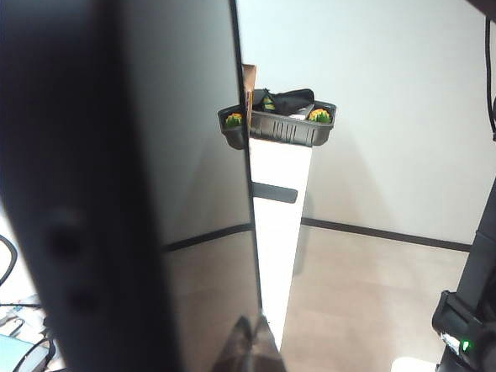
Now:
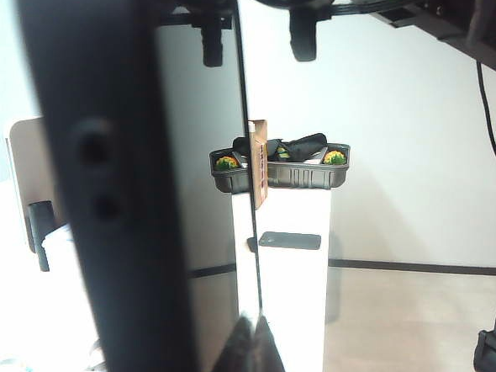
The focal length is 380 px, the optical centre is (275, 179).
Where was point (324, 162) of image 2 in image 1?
[308, 119]
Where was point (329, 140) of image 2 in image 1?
[316, 98]
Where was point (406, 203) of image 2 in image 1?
[382, 171]
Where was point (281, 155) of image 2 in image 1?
[266, 106]
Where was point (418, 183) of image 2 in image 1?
[396, 152]
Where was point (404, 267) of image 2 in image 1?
[370, 232]
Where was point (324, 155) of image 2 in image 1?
[309, 112]
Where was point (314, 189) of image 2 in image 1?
[296, 145]
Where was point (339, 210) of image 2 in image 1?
[315, 170]
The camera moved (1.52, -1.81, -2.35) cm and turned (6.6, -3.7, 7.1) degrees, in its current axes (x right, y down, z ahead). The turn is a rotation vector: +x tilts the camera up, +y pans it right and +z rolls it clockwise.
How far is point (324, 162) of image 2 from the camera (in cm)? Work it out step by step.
Match in image 1: (308, 119)
Lens distortion: small
Without the rotation = (308, 119) rotated by (-6.6, 3.7, -7.1) degrees = (327, 158)
Disparity in y = 158 - 162 = -4 px, too small to triangulate
Estimated depth ≈ 161.8 cm
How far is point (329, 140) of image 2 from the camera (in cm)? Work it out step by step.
Match in image 1: (316, 98)
Lens distortion: small
Without the rotation = (316, 98) rotated by (-6.6, 3.7, -7.1) degrees = (332, 136)
Disparity in y = 136 - 140 = -4 px, too small to triangulate
Estimated depth ≈ 215.5 cm
